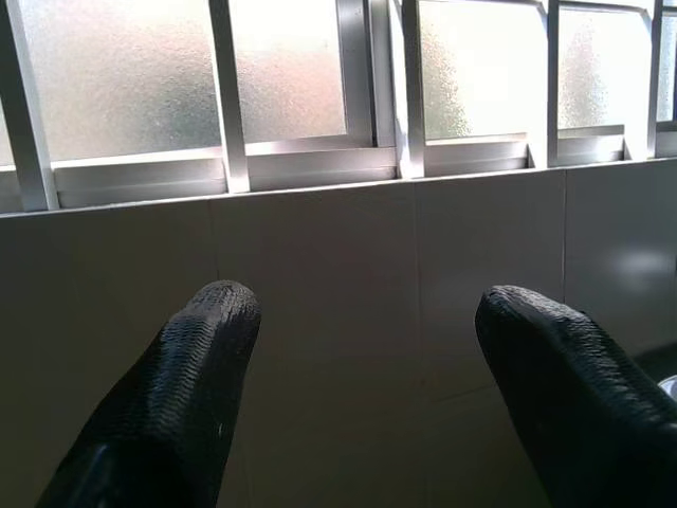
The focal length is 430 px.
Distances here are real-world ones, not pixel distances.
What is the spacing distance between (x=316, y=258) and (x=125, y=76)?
0.861 feet

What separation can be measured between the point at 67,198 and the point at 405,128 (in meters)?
0.331

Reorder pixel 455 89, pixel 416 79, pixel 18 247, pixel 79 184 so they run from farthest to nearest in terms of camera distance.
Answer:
pixel 455 89, pixel 416 79, pixel 79 184, pixel 18 247

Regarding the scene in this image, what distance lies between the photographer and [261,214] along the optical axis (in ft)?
1.176

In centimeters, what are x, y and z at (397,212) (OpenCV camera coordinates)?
(5.1, -3.8, 39.9)

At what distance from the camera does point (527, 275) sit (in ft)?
1.525

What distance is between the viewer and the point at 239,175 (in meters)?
0.400

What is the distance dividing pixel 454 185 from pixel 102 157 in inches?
13.69

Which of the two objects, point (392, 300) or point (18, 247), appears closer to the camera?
point (18, 247)

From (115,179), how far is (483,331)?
39.0 centimetres

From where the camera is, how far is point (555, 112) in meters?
0.510

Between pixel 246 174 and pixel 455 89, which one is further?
pixel 455 89

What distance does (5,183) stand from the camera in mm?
359

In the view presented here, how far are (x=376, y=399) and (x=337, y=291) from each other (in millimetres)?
125

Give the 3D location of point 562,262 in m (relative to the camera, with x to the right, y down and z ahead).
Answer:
(0.246, 0.011, 0.478)

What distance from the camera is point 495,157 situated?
52.1 centimetres

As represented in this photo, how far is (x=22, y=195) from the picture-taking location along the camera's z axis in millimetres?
344

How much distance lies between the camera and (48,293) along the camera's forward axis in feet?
1.038

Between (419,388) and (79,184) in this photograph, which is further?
(419,388)

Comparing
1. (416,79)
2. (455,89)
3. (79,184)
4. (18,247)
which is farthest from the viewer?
(455,89)

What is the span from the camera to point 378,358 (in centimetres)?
42.3

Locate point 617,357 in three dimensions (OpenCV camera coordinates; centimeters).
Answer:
(4.3, 1.6, 6.6)

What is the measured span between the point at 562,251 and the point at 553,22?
0.269 meters
